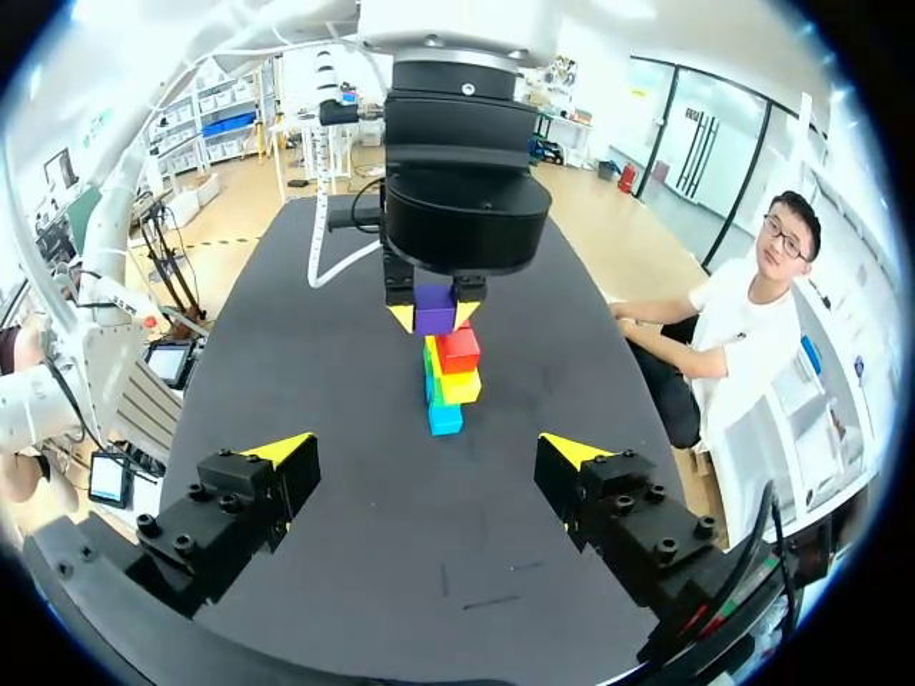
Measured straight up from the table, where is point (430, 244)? around 25.9cm
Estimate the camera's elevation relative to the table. around 31.9cm
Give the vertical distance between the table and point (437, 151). around 28.2cm
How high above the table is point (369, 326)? around 0.0cm
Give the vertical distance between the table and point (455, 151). around 28.3cm
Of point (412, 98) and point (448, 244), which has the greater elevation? point (412, 98)
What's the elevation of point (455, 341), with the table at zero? around 11.5cm
